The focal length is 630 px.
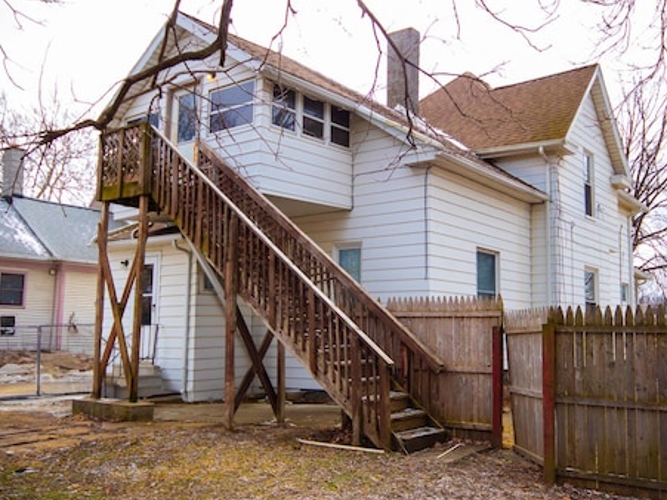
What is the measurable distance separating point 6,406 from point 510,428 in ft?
28.2

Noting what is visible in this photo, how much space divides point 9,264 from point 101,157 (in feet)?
45.5

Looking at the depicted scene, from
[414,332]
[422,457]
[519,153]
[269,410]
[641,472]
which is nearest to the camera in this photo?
[641,472]

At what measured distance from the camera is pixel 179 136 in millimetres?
12926

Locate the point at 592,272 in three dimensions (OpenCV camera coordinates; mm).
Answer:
(6715, 593, 15996)

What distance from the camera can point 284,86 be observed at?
11.0 meters

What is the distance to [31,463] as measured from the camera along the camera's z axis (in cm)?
682

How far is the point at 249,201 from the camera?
383 inches

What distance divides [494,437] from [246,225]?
4240 mm

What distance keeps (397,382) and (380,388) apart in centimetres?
124

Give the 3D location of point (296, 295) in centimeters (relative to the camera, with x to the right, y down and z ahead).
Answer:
(-47, 58, 822)

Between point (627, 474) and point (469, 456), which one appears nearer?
point (627, 474)

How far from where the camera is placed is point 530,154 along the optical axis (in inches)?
551

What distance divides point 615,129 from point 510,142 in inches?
148

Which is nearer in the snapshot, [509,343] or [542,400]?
[542,400]

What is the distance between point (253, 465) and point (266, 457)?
1.11 feet

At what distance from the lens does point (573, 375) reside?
5.97m

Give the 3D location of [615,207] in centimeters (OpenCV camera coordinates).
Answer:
(809, -121, 1761)

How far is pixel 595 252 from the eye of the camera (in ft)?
51.3

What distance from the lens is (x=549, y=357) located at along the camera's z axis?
19.8 feet

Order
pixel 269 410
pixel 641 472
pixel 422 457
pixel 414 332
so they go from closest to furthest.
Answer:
pixel 641 472
pixel 422 457
pixel 414 332
pixel 269 410

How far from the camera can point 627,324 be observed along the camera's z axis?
224 inches

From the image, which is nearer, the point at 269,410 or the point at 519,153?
the point at 269,410
